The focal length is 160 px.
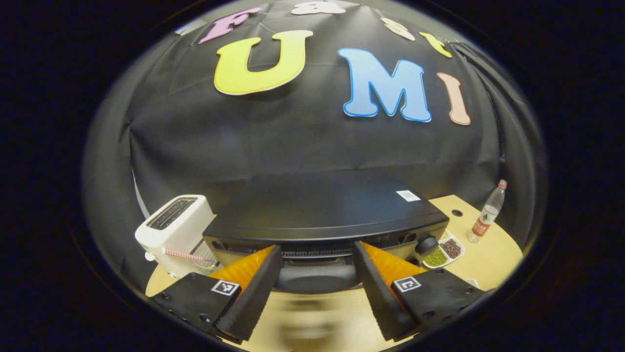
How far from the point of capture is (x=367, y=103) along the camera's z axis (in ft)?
1.32

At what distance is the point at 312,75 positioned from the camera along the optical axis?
1.197 feet

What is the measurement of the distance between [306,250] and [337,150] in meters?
0.36

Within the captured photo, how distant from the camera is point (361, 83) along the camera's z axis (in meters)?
0.38

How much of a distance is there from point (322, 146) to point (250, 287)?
0.42 meters

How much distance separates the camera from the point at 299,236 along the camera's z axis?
0.520ft

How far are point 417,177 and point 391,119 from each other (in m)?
0.27

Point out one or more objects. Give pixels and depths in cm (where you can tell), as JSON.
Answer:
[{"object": "black electric oven", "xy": [322, 210], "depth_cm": 21.0}, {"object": "white toaster", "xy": [171, 230]}]

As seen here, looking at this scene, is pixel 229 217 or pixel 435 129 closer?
pixel 229 217

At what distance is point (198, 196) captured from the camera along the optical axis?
319 mm

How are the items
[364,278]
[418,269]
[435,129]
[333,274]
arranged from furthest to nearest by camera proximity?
[435,129] → [333,274] → [364,278] → [418,269]

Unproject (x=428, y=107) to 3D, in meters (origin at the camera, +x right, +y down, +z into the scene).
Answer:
(0.436, -0.309, 0.405)

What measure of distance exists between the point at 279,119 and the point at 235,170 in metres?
0.23

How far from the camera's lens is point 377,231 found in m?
0.16

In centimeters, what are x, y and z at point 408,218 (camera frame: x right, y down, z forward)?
(12.6, 5.8, 17.1)

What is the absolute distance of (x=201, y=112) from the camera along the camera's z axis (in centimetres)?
36.3

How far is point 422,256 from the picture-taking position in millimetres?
176

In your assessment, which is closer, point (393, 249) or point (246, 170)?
point (393, 249)
